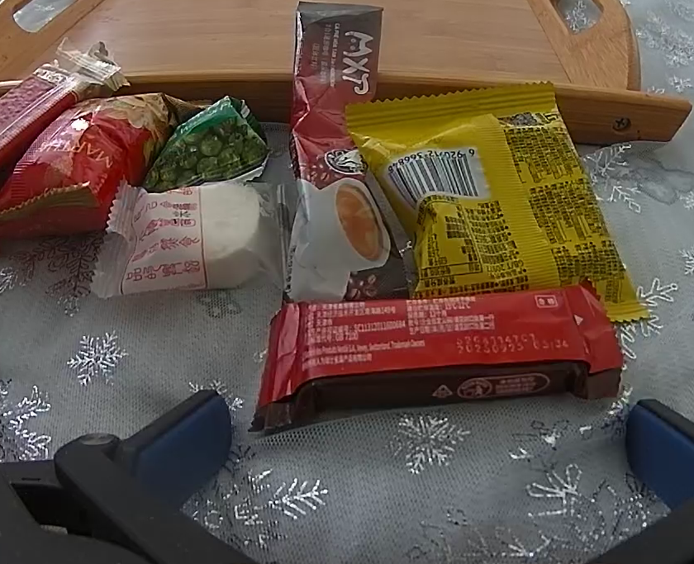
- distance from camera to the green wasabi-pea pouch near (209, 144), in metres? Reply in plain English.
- From the lens, the green wasabi-pea pouch near (209, 144) is about 0.203 metres away.
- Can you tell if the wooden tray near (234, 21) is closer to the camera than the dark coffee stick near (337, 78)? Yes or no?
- No
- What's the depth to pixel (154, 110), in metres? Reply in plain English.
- The depth of pixel (154, 110) is 0.214 metres.
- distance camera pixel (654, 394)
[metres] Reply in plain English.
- Pixel (654, 394) appears at a camera distance of 0.143 metres.
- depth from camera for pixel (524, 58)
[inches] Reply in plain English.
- The camera is separated from pixel (524, 58) by 11.6 inches.
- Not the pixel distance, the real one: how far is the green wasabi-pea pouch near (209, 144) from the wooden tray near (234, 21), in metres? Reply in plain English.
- The distance separating the green wasabi-pea pouch near (209, 144) and the wooden tray near (234, 21) is roughly 0.164 metres.
